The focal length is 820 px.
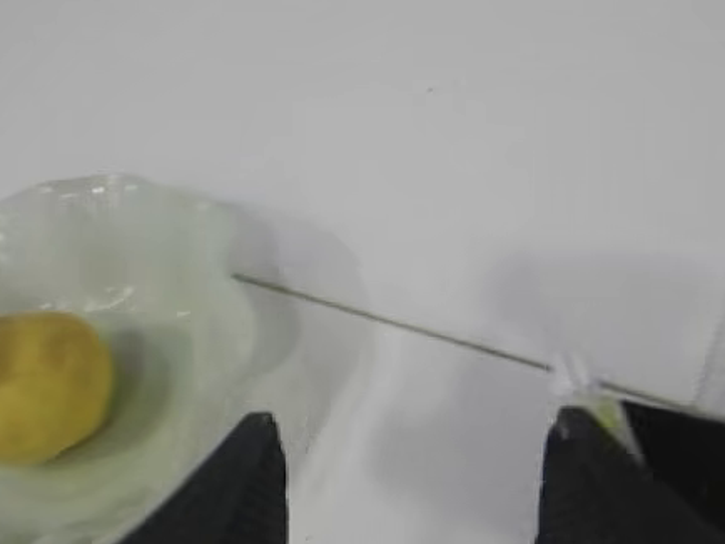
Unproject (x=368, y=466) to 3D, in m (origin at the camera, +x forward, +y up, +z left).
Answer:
(0.355, -0.084, -0.003)

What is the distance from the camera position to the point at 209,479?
97 millimetres

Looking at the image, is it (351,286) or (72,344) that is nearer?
(72,344)

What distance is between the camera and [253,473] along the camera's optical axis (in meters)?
0.10

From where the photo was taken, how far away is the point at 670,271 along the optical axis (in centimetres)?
36.6

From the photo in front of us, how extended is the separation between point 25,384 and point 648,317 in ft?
0.89

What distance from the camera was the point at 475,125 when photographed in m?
0.46

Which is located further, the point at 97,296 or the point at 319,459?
the point at 97,296

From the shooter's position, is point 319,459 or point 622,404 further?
point 319,459

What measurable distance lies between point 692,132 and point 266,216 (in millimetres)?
234

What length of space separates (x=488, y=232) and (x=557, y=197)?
0.04 metres

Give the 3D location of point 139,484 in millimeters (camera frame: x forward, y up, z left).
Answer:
(382, -97, 101)

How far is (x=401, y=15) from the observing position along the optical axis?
0.55 m

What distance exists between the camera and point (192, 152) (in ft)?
1.72

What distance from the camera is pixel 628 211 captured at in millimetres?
394

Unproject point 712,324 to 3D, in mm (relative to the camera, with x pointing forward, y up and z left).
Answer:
(344, -23, -150)

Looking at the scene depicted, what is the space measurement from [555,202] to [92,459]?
256 mm

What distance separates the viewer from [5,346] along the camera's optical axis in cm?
36.2

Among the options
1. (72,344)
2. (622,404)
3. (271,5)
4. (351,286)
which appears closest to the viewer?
(622,404)

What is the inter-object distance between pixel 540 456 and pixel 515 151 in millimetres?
178

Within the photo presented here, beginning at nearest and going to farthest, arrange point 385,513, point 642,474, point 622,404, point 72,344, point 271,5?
point 642,474 < point 622,404 < point 385,513 < point 72,344 < point 271,5

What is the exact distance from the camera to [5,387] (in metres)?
0.36

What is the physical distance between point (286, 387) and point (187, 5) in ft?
1.21
